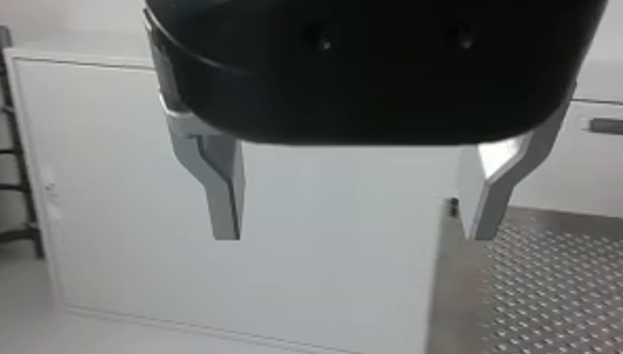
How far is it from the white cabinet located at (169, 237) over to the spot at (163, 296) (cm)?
The distance of the white cabinet located at (169, 237) from the spot at (163, 296) is about 17.9 centimeters.
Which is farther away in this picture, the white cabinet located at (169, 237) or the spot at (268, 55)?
For the white cabinet located at (169, 237) versus the spot at (268, 55), the deeper object is the white cabinet located at (169, 237).
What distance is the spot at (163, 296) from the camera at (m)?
Seen from the camera, the spot at (163, 296) lies at a depth of 1.625 meters.
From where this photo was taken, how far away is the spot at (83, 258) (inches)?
Measured from the camera, the spot at (83, 258) is 64.6 inches away.
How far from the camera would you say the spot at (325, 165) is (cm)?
The spot at (325, 165) has a depth from the camera of 137.2 centimeters.
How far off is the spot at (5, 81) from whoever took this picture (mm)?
Looking through the camera, the spot at (5, 81) is about 1729 millimeters away.
